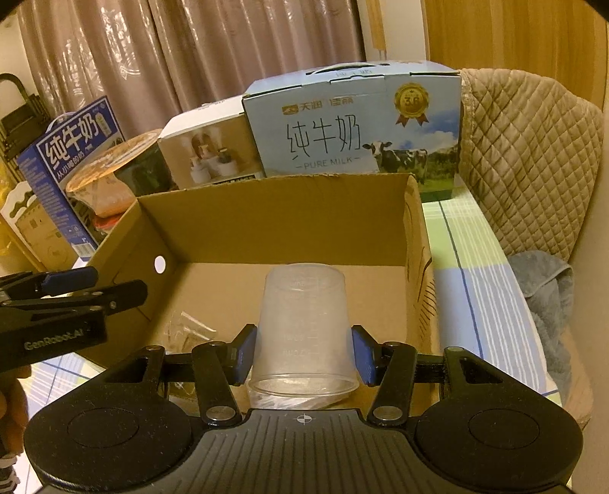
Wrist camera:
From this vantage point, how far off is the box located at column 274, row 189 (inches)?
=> 11.0 in
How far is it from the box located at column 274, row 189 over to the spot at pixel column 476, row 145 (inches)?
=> 15.0 in
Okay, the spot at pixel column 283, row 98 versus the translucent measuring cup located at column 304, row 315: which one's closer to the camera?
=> the translucent measuring cup located at column 304, row 315
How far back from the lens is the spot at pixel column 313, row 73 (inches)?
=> 12.4 in
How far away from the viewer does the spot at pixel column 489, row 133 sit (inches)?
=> 15.2 in
